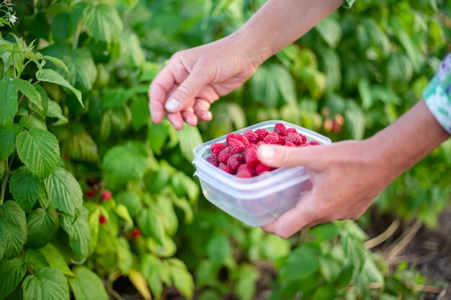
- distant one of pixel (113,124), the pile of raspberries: Pixel (113,124).
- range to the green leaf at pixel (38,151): 82.8 cm.
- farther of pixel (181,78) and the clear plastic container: Pixel (181,78).
